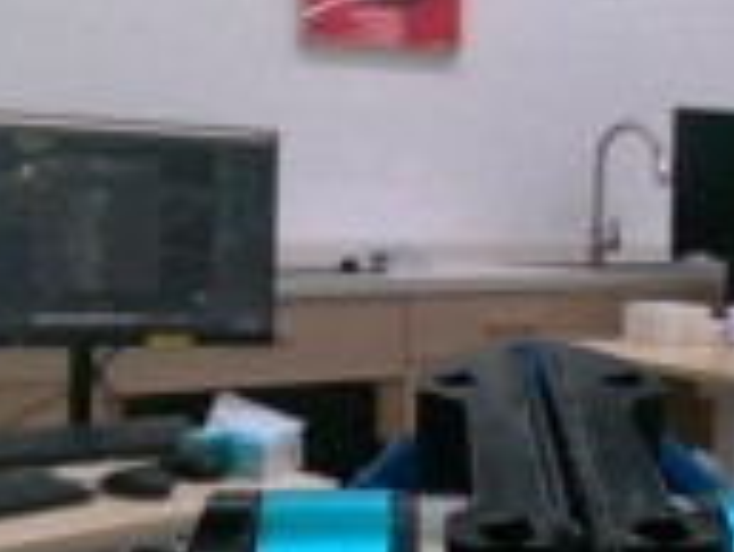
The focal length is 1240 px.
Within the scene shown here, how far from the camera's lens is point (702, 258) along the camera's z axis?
2950mm

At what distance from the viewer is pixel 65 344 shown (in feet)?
5.79

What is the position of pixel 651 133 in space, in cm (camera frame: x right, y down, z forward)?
(86.7, -42.5, 378.6)

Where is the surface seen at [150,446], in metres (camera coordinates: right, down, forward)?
(-0.297, 0.238, 1.703)

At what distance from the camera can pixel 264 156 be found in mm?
1865

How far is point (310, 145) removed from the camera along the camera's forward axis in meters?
3.31

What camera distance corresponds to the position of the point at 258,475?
1.62 m

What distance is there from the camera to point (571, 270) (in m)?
3.14

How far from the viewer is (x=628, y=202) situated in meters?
3.72

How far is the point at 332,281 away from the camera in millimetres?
2721

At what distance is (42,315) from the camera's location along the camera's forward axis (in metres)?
1.75

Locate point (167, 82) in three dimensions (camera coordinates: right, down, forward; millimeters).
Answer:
(-486, -468, 3124)

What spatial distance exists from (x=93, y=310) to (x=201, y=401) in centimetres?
84.4
